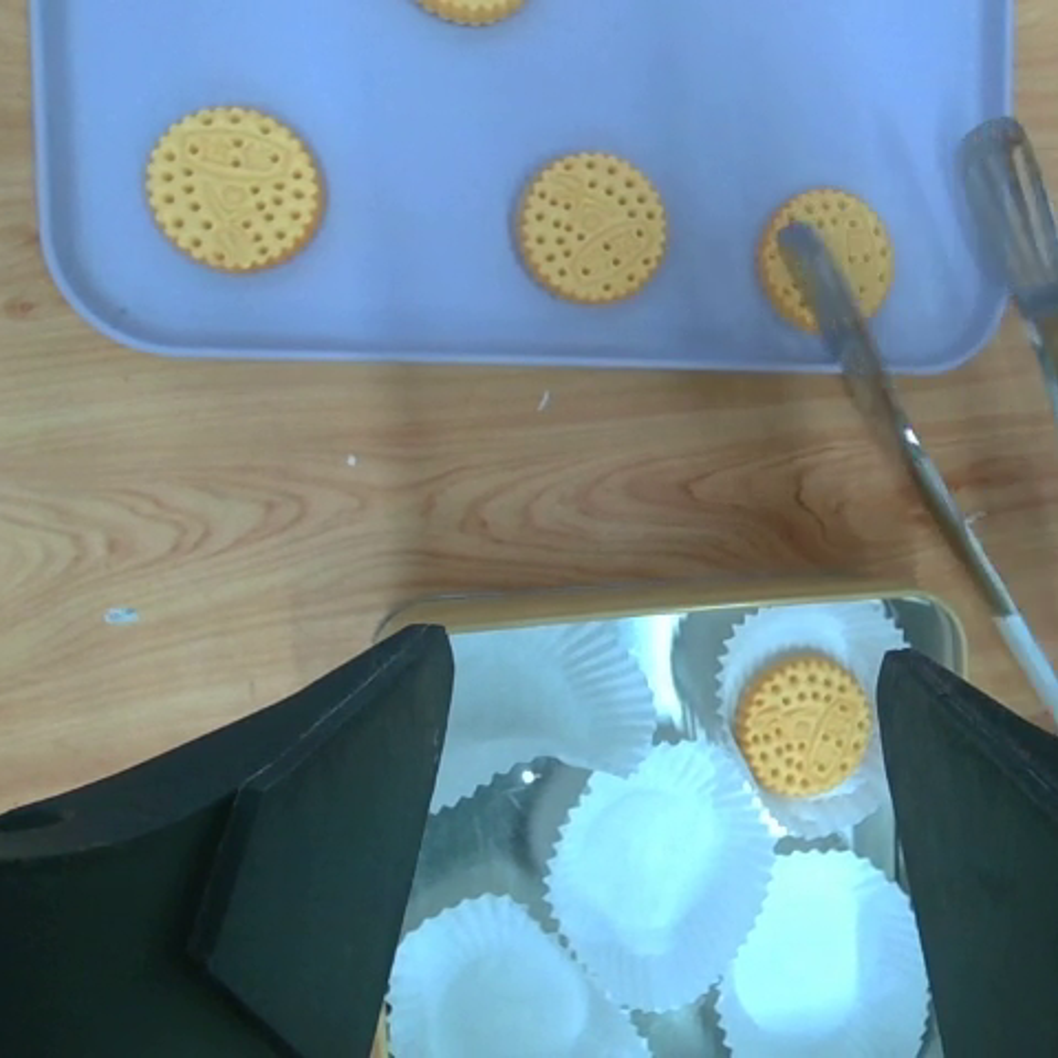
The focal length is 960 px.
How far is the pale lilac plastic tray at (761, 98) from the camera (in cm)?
30.8
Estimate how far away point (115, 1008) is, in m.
0.063
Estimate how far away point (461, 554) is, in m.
0.312
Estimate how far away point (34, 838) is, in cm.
6.5
